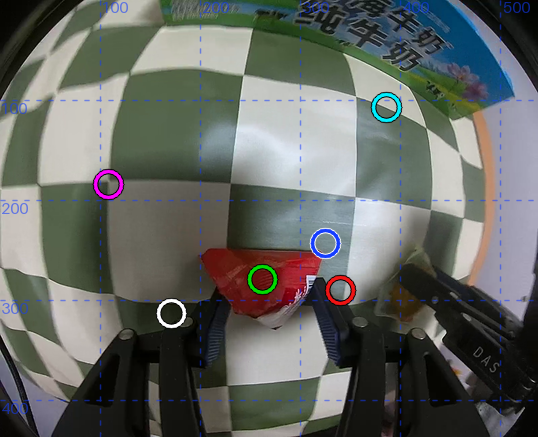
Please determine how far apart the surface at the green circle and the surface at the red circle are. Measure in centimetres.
The distance is about 7.7cm.
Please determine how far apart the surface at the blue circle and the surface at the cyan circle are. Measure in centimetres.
~13.1cm
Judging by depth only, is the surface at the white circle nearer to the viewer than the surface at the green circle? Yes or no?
no
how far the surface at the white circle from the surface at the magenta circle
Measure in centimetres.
Roughly 9.6cm in a straight line.
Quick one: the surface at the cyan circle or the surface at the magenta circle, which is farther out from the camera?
Probably the surface at the cyan circle.
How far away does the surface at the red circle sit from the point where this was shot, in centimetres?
Roughly 14.2cm.
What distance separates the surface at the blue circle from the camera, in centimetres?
Approximately 13.6cm.
